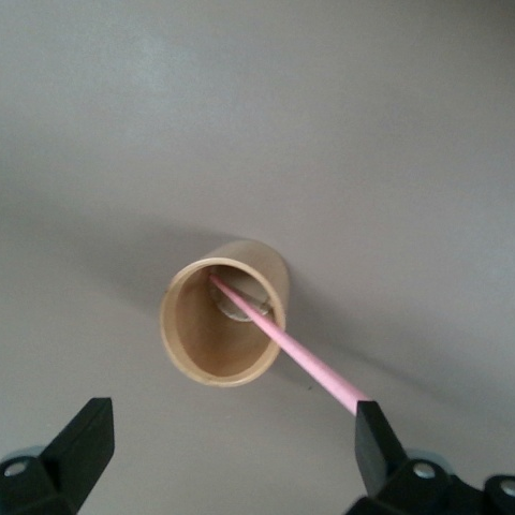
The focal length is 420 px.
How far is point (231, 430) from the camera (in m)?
0.405
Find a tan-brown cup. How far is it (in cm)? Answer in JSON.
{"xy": [226, 323], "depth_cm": 35.9}
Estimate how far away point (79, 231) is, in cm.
38.6
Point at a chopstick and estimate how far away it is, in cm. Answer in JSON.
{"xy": [291, 348], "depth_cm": 22.9}
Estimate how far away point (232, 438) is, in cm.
40.7
